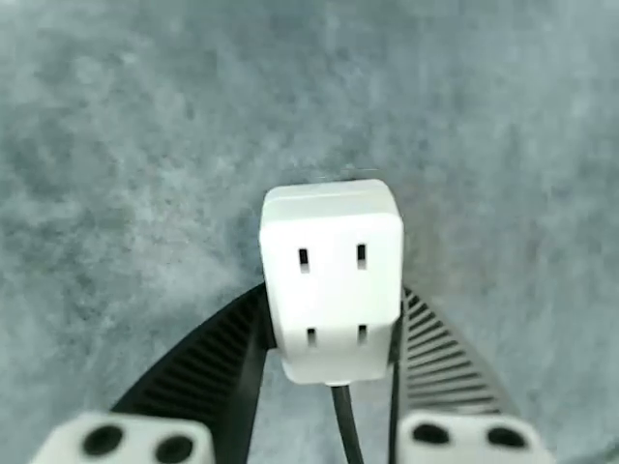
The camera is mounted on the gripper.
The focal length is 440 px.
- Planning a pinch grasp: is the white plug @ x=332, y=237 narrower than the 1 cm finger gap?
- No
- I'd like the distance from the camera to the white plug @ x=332, y=237. Tell me briefly.
- Roughly 9.5 cm from the viewpoint.
